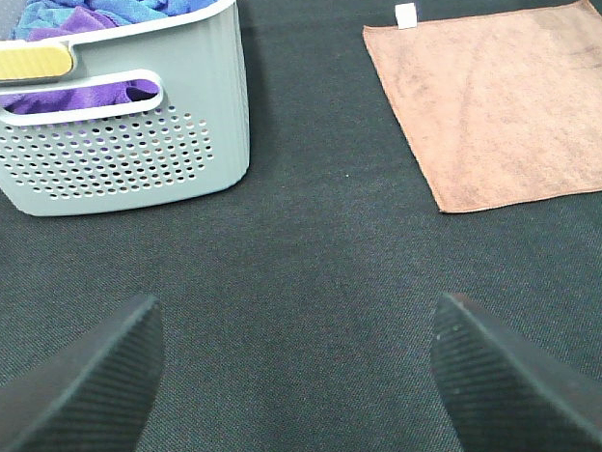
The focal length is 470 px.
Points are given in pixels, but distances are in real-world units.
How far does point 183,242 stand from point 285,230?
9.5 centimetres

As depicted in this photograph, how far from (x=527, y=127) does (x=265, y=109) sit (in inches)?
11.65

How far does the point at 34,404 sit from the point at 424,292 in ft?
1.191

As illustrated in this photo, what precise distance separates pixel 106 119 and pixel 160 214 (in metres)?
0.119

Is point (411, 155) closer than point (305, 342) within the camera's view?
No

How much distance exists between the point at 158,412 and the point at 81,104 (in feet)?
0.872

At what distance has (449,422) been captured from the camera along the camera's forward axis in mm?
341

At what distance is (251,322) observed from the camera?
392mm

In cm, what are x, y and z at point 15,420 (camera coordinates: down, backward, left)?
(2.7, -6.8, 4.0)

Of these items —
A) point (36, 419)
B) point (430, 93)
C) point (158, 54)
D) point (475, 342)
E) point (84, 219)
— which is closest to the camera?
point (36, 419)

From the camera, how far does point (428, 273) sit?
0.416m

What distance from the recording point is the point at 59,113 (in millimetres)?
357

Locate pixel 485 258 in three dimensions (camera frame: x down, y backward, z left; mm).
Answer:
(28, -425, -163)

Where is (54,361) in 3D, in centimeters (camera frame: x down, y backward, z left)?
(2.4, -8.6, 4.4)

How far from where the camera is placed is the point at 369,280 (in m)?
0.413

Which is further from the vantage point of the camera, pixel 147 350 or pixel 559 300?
pixel 559 300

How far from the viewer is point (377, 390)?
35.6cm

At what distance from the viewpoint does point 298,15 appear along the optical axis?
687 mm

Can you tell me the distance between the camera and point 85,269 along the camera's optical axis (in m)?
0.427

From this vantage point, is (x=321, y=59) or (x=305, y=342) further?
(x=321, y=59)

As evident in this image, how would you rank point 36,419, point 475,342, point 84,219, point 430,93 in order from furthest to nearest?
point 430,93, point 84,219, point 475,342, point 36,419

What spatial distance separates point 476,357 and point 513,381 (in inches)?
0.57

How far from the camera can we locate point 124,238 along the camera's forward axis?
0.447 meters
